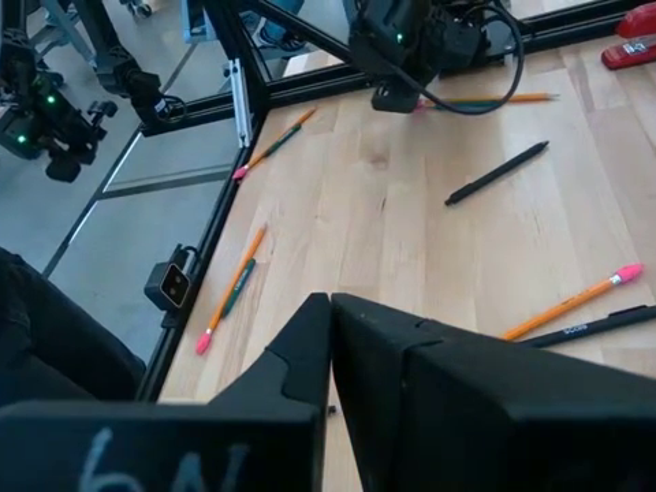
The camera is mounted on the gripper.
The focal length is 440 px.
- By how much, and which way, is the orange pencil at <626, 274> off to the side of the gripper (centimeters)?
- 28.8 cm right
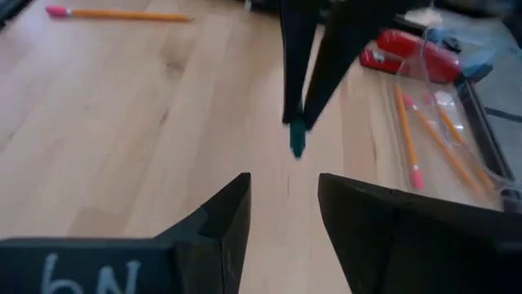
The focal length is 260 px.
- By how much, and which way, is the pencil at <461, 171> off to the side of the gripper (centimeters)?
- 29.1 cm right
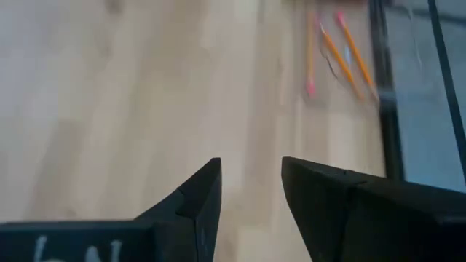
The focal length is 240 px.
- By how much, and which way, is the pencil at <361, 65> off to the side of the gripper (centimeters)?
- 23.4 cm right
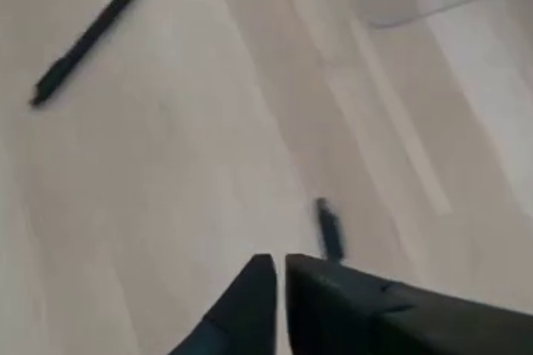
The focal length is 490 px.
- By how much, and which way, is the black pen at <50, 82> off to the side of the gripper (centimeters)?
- 14.8 cm left
